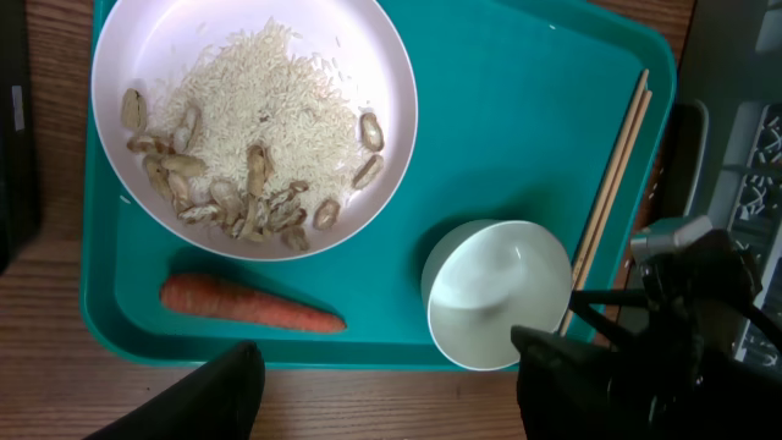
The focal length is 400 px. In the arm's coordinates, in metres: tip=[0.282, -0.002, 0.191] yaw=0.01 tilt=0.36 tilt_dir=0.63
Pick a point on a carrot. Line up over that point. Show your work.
Carrot: pixel (197, 293)
Going straight down, the gripper lands at: (310, 204)
Offset right in the image ≈ -0.074 m
Offset up in the image ≈ -0.049 m
Image right, in the arm's axes = (cos(yaw), sin(yaw)) = (cos(0.01), sin(0.01)) = (1.000, 0.010)
Image up, in the arm's axes = (-sin(yaw), cos(yaw)) = (-0.010, 1.000)
Move = offset right × image right + offset up × image up = -0.074 × (1.000, 0.010) + (-0.049) × (-0.010, 1.000) = (-0.074, -0.050) m
New position = tip + move = (0.282, -0.002) + (-0.074, -0.050) = (0.208, -0.052) m
Length of the move = √((-0.074)² + (-0.050)²) = 0.089 m
Lined up to begin with (within 0.02 m)? 0.089 ≥ 0.02, so no
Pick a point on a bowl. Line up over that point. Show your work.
Bowl: pixel (497, 273)
Going straight down, the gripper lands at: (310, 204)
Offset right in the image ≈ 0.152 m
Offset up in the image ≈ -0.068 m
Image right, in the arm's axes = (cos(yaw), sin(yaw)) = (cos(0.01), sin(0.01)) = (1.000, 0.010)
Image up, in the arm's axes = (-sin(yaw), cos(yaw)) = (-0.010, 1.000)
Move = offset right × image right + offset up × image up = 0.152 × (1.000, 0.010) + (-0.068) × (-0.010, 1.000) = (0.153, -0.066) m
New position = tip + move = (0.282, -0.002) + (0.153, -0.066) = (0.435, -0.068) m
Length of the move = √(0.153² + (-0.066)²) = 0.167 m
Lined up to begin with (within 0.02 m)? 0.167 ≥ 0.02, so no
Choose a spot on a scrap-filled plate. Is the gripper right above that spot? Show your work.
Scrap-filled plate: pixel (281, 67)
Going straight down, the gripper lands at: (310, 204)
Offset right in the image ≈ -0.014 m
Offset up in the image ≈ 0.088 m
Image right, in the arm's axes = (cos(yaw), sin(yaw)) = (cos(0.01), sin(0.01)) = (1.000, 0.010)
Image up, in the arm's axes = (-sin(yaw), cos(yaw)) = (-0.010, 1.000)
Move = offset right × image right + offset up × image up = -0.014 × (1.000, 0.010) + 0.088 × (-0.010, 1.000) = (-0.015, 0.088) m
New position = tip + move = (0.282, -0.002) + (-0.015, 0.088) = (0.267, 0.086) m
Length of the move = √((-0.015)² + 0.088²) = 0.089 m
Lined up (within 0.02 m)? 0.089 ≥ 0.02, so no
